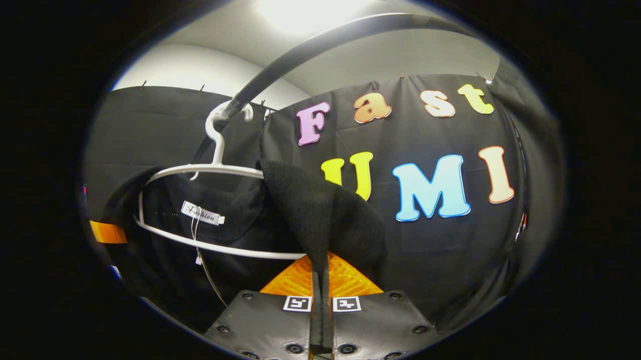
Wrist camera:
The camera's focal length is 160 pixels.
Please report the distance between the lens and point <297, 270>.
around 10.2 centimetres
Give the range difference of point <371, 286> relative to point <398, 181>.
around -58.9 centimetres
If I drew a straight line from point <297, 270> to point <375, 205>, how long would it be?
around 65.2 centimetres
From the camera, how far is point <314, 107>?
around 105.9 centimetres
